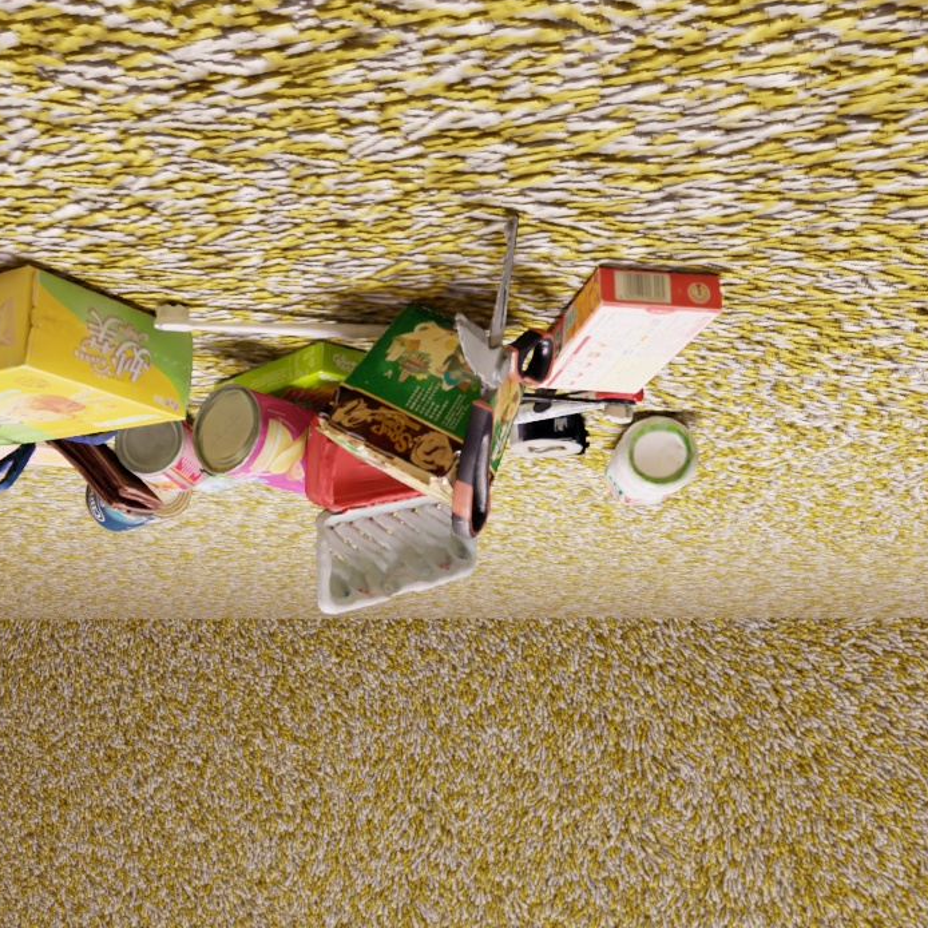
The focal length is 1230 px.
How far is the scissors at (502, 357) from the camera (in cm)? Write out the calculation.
Opposite edges: (516, 215), (463, 537)
Physical size across the view ~ 19.5 cm
Size in the image = sqrt((516 - 463)**2 + (537 - 215)**2) = 326 px
Depth = focal length * physical size / size in the image = 1230 * 19.5 / 326 = 73.6 cm
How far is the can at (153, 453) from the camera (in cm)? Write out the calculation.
Opposite edges: (118, 457), (198, 457)
Physical size across the view ~ 7.3 cm
Size in the image = 198 - 118 = 80 px
Depth = focal length * physical size / size in the image = 1230 * 7.3 / 80 = 112.2 cm
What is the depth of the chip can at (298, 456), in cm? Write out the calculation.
Opposite edges: (193, 423), (416, 495)
Physical size across the view ~ 18.6 cm
Size in the image = sqrt((416 - 193)**2 + (495 - 423)**2) = 234 px
Depth = focal length * physical size / size in the image = 1230 * 18.6 / 234 = 97.8 cm
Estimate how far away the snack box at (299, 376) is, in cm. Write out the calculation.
Opposite edges: (217, 385), (364, 350)
Physical size across the view ~ 12.0 cm
Size in the image = sqrt((364 - 217)**2 + (385 - 350)**2) = 151 px
Depth = focal length * physical size / size in the image = 1230 * 12.0 / 151 = 97.7 cm
